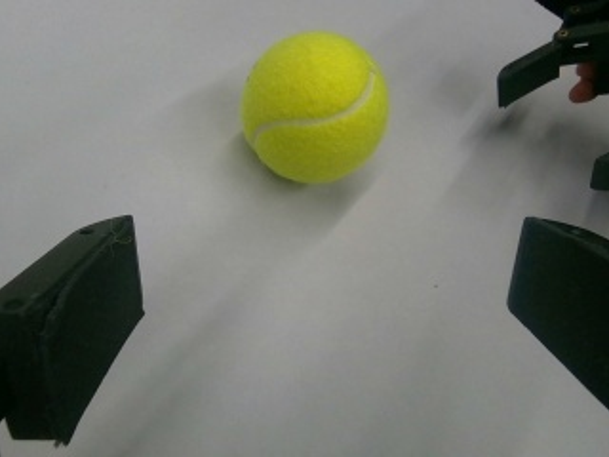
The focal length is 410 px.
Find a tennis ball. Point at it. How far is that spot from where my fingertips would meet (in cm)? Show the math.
Where the fingertips would meet: pixel (318, 236), depth ≈ 11.2 cm
Tennis ball: pixel (316, 92), depth ≈ 15.8 cm
Ahead = object depth - fingertip depth = 15.8 - 11.2 = 4.6 cm
Right of the fingertips ≈ 0.4 cm
Down from the fingertips ≈ -5.4 cm
Straight-line distance = √(ahead² + right² + down²) = √(4.6² + 0.4² + (-5.4)²) = 7.1 cm
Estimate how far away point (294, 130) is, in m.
0.166
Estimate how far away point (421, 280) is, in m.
0.206
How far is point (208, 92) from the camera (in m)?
0.222
